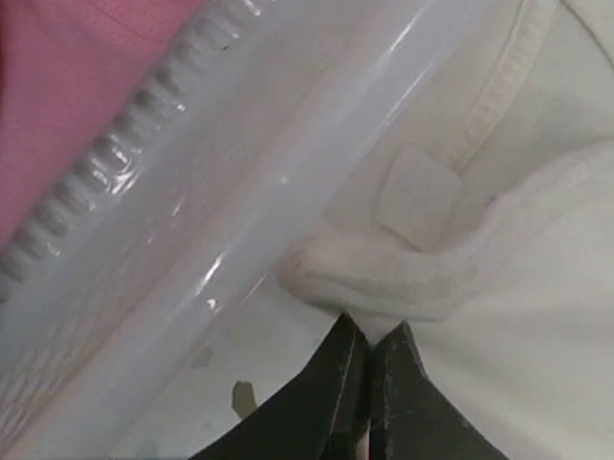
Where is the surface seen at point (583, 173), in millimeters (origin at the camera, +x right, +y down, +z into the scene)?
(75, -16, 175)

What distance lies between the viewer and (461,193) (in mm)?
182

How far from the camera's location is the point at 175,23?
0.193m

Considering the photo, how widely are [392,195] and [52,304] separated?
0.121 meters

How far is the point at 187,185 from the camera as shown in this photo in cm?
21.4

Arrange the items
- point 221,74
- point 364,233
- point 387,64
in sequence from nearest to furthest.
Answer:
point 387,64, point 364,233, point 221,74

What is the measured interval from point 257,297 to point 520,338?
0.290ft

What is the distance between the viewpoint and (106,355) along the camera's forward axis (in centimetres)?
11.9

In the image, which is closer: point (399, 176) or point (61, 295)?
point (399, 176)

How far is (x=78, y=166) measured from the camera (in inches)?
8.47

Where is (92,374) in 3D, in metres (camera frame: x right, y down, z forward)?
(-0.035, 0.024, 0.119)

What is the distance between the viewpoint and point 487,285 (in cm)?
16.8

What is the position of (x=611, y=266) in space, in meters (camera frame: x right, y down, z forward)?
(0.084, 0.010, 0.177)

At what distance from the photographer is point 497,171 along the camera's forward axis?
0.616 feet

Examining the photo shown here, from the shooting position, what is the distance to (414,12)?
107mm

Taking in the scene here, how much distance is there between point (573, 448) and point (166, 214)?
0.458 feet

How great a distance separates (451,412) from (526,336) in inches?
3.56

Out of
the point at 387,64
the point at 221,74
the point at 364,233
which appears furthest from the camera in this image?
the point at 221,74

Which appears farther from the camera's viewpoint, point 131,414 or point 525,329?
point 525,329

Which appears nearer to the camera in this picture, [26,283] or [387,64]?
[387,64]

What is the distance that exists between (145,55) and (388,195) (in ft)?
0.261

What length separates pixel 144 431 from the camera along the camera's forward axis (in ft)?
0.765
